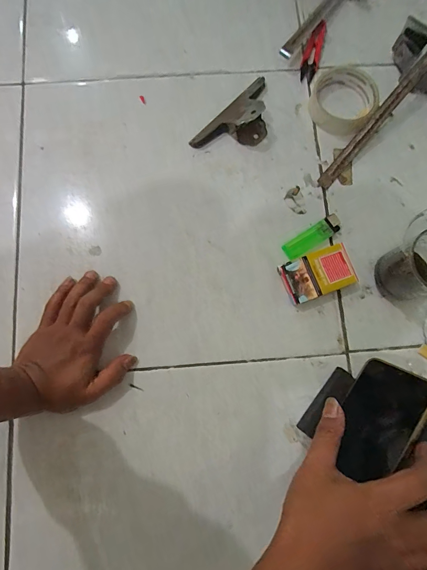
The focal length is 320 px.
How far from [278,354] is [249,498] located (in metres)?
0.162

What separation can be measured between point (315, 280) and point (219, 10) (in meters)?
0.564

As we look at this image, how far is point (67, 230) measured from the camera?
1.358 ft

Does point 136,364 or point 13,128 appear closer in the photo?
point 136,364

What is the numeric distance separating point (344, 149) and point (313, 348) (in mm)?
262

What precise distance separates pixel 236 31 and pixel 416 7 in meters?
0.316

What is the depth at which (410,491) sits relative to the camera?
0.247m

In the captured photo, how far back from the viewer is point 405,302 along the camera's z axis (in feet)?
1.303

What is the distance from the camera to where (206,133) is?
1.415ft

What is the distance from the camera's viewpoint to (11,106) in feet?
1.424

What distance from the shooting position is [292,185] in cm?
42.4

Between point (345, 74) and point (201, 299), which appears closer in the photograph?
point (201, 299)

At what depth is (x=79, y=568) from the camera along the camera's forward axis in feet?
1.135

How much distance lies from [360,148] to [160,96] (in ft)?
0.910

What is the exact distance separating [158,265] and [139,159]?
5.90 inches

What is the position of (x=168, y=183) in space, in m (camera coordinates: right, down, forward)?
(-0.059, -0.134, 0.426)

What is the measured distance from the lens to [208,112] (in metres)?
0.433

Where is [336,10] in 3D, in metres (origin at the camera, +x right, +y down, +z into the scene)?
(0.178, -0.397, 0.466)

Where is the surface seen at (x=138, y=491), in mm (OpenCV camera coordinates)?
(-82, 226, 353)

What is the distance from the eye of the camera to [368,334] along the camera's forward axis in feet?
1.293
